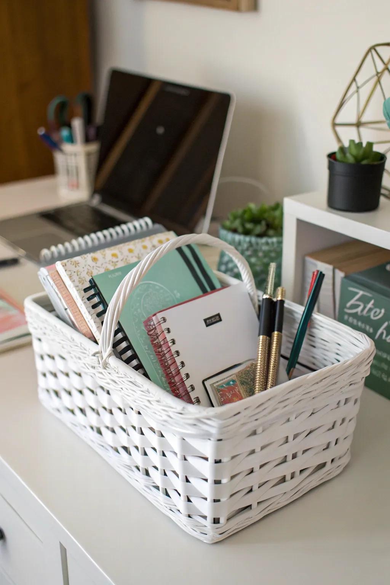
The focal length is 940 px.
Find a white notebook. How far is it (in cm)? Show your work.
Pixel: (207, 338)
Endpoints: (169, 384), (246, 292)
Span in pixels = √((246 − 169)² + (384 − 292)²) = 120 px
Actual span ≈ 12.5 cm
Depth = focal length × actual span ÷ span in pixels = 940 × 12.5 ÷ 120 = 97.9 cm
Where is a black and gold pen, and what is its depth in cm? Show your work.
Pixel: (265, 332)
Endpoints: (256, 393), (272, 262)
Span in pixels = √((272 − 256)² + (393 − 262)²) = 132 px
Actual span ≈ 13.8 cm
Depth = focal length × actual span ÷ span in pixels = 940 × 13.8 ÷ 132 = 98.3 cm
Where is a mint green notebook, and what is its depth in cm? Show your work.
Pixel: (157, 297)
Endpoints: (128, 339), (193, 245)
Span in pixels = √((193 − 128)² + (339 − 245)²) = 114 px
Actual span ≈ 12.3 cm
Depth = focal length × actual span ÷ span in pixels = 940 × 12.3 ÷ 114 = 101.4 cm
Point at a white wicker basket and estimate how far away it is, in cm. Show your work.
Pixel: (200, 438)
Endpoints: (39, 387), (350, 443)
Span in pixels = √((350 − 39)² + (443 − 387)²) = 316 px
Actual span ≈ 30.5 cm
Depth = focal length × actual span ÷ span in pixels = 940 × 30.5 ÷ 316 = 90.7 cm
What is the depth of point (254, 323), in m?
1.02
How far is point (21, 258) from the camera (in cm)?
141.7
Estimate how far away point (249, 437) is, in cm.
86.1
